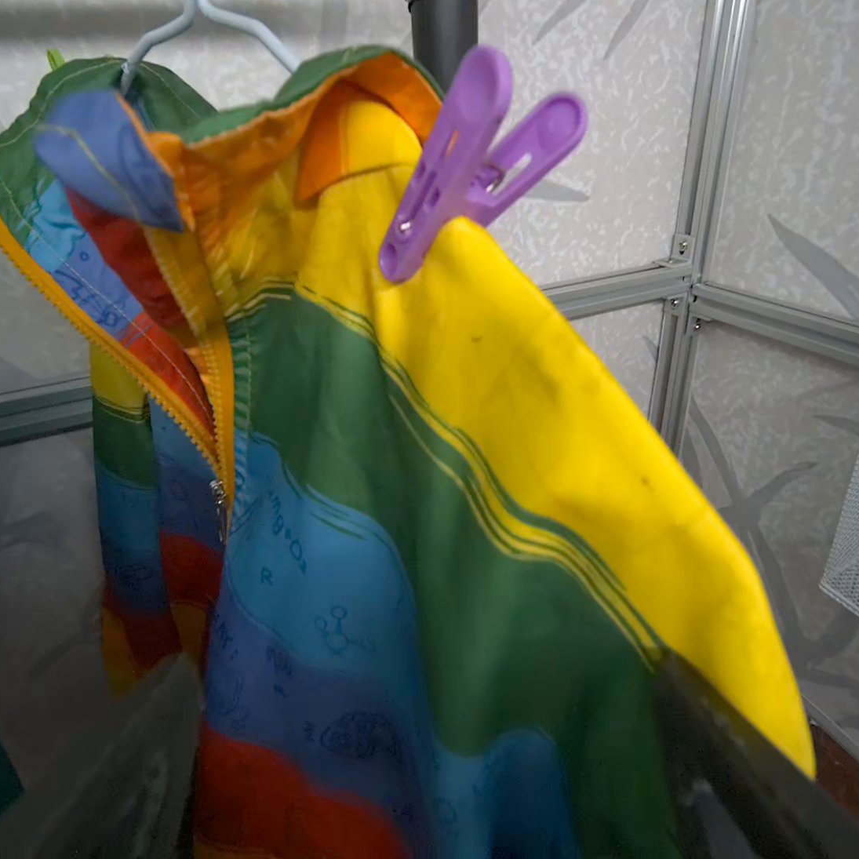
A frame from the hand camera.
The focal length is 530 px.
Aligning the claw with the purple clothespin at column 467, row 183 in the gripper's own frame takes 7 mm to the right and 74 mm up.
Projected onto the approach axis, the distance from the fingertips to the purple clothespin at column 467, row 183 comes to 46 mm.
